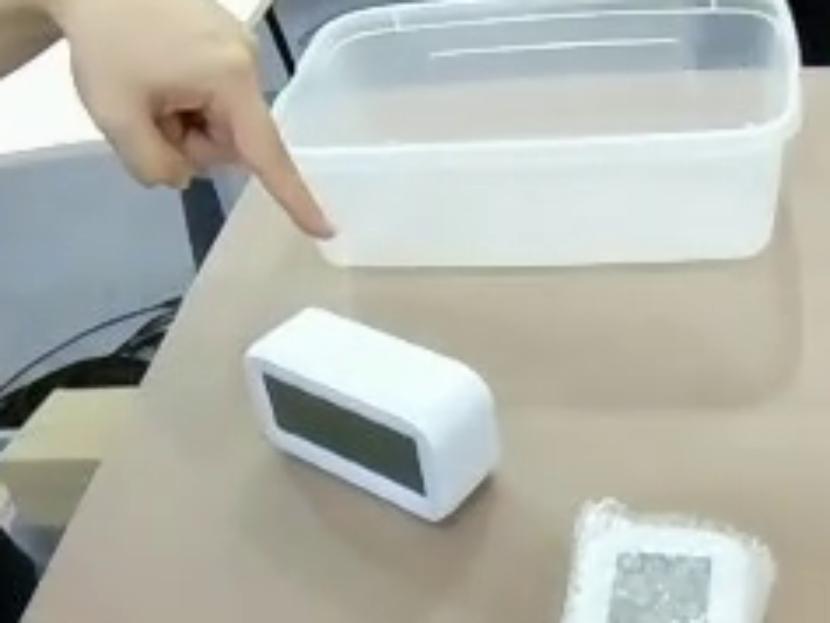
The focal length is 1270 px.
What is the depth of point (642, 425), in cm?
66.6
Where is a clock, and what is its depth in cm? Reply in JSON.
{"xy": [390, 414], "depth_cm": 60.8}
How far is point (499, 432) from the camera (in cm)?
68.6
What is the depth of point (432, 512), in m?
0.635
